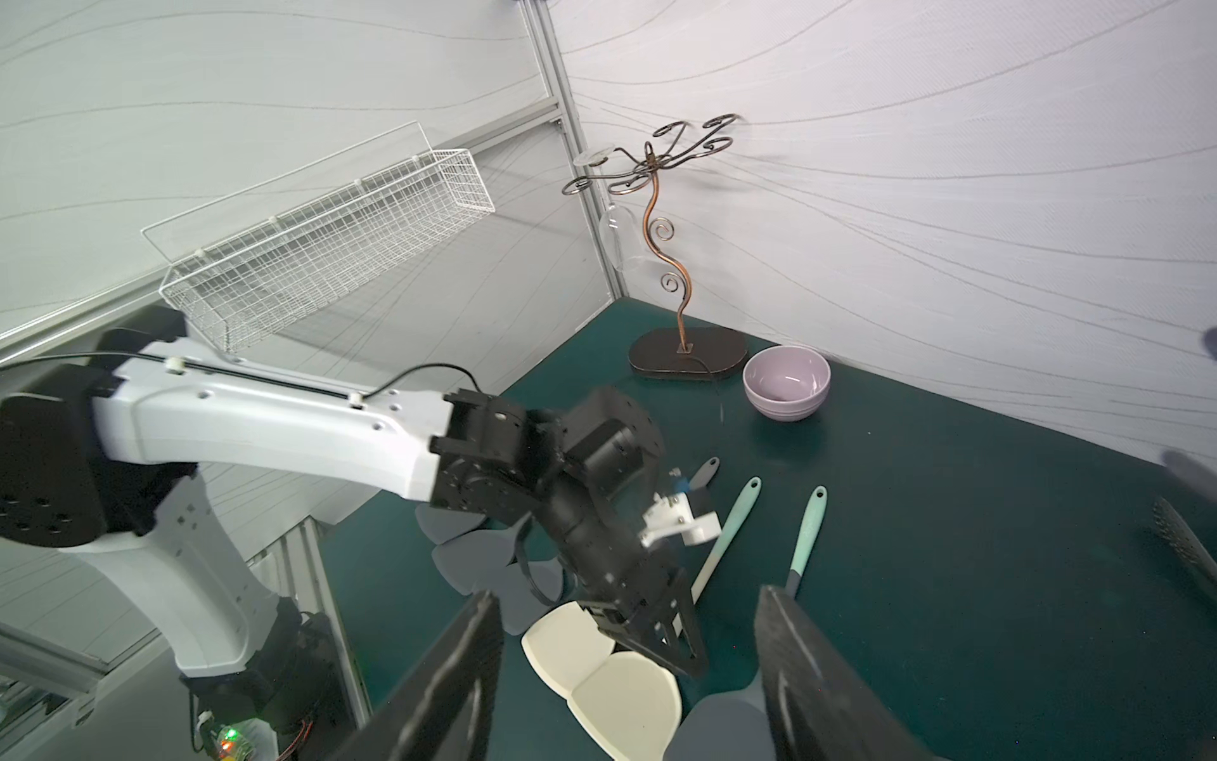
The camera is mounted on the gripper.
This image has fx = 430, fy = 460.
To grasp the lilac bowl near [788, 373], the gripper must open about 12 centimeters.
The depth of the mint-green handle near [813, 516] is 50 centimeters.
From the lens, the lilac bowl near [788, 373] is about 64 centimeters away.
